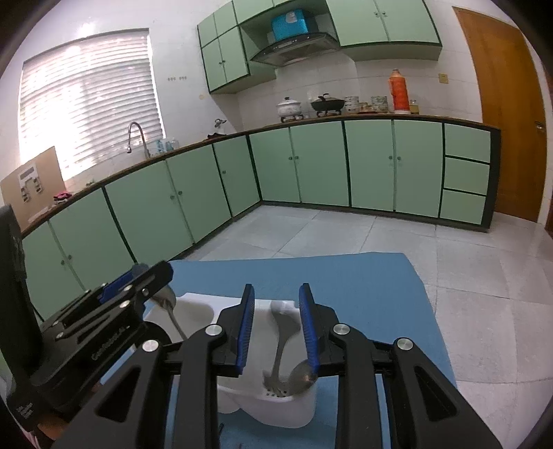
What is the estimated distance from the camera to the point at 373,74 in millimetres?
1358

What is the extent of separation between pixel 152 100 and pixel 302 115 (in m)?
1.527

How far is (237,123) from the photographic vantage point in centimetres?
238.6

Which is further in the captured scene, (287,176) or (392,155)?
(287,176)

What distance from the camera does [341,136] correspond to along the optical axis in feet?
4.571

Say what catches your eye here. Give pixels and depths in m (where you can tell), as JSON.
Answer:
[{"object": "longer-handled utensil", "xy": [282, 340]}, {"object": "spoon", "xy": [304, 375], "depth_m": 0.102}]

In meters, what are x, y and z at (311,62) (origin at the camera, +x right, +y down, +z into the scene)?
(0.357, -1.749, 1.595)

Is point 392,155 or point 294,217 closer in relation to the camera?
point 392,155

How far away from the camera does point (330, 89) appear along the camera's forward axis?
65.72 inches

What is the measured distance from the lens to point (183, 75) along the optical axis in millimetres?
1639

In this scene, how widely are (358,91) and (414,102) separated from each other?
2.089ft

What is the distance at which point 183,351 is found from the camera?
6.6 centimetres

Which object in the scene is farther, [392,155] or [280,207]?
[280,207]

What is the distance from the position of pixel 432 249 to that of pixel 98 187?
2.082 metres

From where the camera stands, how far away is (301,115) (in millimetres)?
1781

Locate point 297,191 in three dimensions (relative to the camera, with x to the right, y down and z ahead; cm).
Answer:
(18.6, -39.8, 188.9)

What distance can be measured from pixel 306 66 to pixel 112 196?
208.8cm

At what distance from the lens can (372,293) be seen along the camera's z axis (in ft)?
0.959
